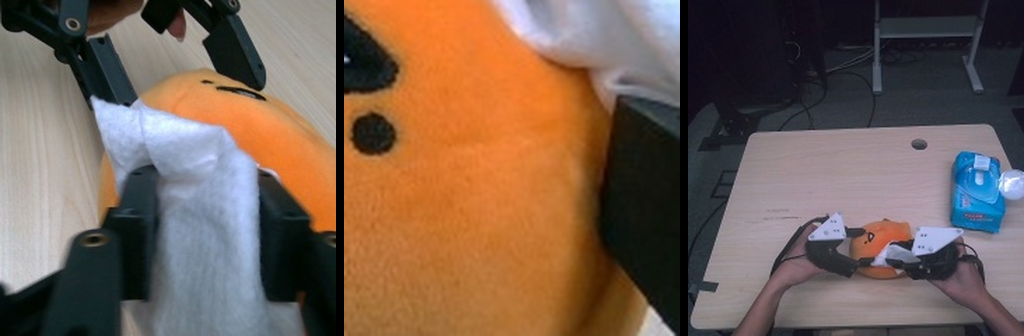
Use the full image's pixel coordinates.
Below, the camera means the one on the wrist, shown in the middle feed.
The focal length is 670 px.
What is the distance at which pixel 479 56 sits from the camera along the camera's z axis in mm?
93

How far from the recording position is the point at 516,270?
8.9 cm

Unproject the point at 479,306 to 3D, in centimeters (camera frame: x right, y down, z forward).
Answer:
(-0.4, 1.7, 8.5)

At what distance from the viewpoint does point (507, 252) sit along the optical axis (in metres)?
0.088

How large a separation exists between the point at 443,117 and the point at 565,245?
0.023 meters

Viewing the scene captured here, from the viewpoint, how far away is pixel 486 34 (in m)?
0.095

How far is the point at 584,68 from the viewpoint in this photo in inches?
4.02

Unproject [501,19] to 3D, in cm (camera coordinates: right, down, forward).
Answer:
(-0.2, -2.2, 9.8)

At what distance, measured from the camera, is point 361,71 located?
0.087 m

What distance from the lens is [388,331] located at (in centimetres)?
8.0

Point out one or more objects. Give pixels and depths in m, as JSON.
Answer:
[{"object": "toy", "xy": [345, 233], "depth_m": 0.081}]

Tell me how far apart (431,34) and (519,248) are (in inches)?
1.21

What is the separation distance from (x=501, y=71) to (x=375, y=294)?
1.37 inches

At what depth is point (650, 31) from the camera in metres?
0.107
